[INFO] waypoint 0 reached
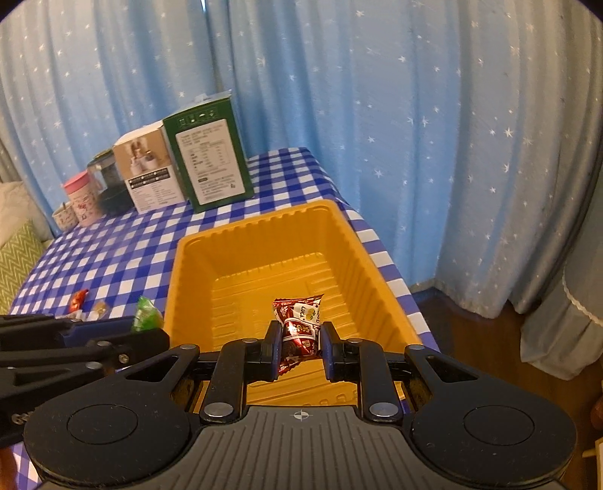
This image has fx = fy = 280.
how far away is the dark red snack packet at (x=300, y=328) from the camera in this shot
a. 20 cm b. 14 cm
b
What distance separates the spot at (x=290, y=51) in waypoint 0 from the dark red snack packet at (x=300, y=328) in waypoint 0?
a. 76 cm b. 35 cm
a
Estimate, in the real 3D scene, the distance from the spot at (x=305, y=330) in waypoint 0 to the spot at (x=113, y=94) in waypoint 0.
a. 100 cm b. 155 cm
a
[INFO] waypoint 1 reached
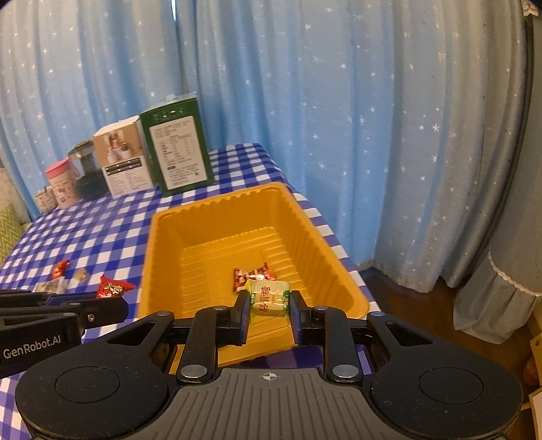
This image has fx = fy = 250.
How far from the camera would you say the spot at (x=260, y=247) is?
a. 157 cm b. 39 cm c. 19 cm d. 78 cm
b
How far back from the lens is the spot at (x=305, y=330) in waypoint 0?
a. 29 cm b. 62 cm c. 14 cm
c
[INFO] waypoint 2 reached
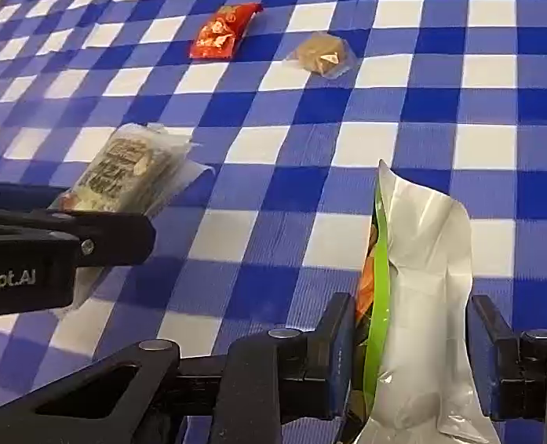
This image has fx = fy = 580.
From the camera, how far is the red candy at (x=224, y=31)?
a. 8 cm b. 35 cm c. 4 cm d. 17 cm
b
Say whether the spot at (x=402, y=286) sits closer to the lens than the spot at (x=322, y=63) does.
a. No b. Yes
b
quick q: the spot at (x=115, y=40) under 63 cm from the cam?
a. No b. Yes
b
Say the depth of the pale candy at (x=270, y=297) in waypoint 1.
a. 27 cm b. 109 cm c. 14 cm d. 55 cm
c
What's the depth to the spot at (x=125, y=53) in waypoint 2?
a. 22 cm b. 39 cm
b
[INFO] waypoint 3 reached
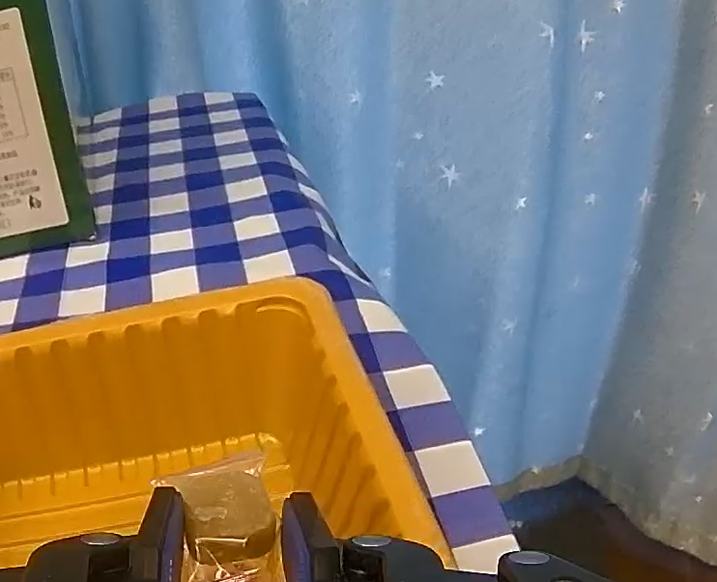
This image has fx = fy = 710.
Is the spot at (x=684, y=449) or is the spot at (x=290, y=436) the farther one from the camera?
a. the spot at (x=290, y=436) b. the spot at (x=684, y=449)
b
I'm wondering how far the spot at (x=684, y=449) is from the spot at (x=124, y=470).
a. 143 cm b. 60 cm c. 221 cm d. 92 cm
d
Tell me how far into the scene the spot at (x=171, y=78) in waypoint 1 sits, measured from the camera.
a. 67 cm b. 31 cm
a
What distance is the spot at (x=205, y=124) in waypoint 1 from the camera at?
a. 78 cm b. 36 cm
a
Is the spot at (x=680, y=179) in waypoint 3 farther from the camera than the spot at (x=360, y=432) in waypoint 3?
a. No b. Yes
b
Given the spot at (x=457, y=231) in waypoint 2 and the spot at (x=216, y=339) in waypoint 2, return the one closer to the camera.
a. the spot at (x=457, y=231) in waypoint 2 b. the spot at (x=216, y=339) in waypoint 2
a
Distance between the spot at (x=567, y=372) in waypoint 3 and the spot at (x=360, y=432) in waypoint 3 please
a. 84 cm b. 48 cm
a
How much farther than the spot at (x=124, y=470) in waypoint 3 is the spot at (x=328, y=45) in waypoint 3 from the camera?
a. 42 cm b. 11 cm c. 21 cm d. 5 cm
a
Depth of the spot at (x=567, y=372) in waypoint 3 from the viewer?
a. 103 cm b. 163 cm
a
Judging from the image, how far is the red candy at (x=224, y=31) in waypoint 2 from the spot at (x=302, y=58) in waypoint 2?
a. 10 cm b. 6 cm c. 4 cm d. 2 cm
b
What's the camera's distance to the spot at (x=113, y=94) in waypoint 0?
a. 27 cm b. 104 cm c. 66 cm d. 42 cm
c
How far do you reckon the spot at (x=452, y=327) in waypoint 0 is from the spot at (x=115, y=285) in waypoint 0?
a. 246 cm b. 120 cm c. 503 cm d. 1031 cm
b
